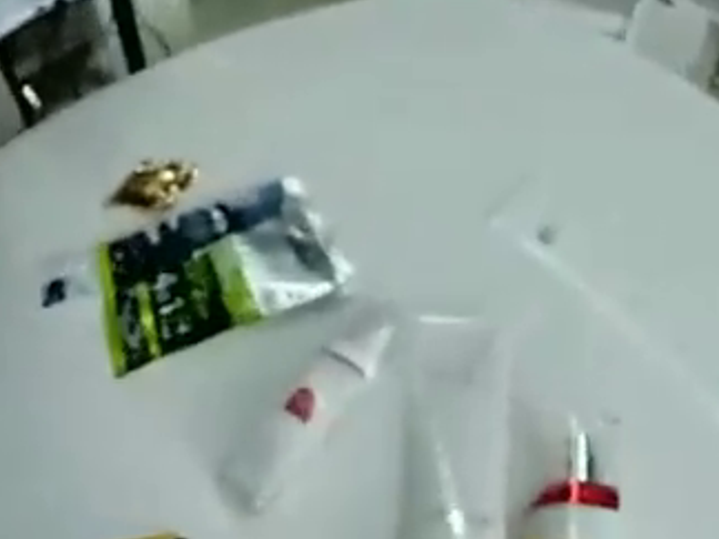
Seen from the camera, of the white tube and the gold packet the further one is the gold packet.
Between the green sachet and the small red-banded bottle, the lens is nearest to the small red-banded bottle.
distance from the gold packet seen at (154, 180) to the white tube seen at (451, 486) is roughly 316 millimeters
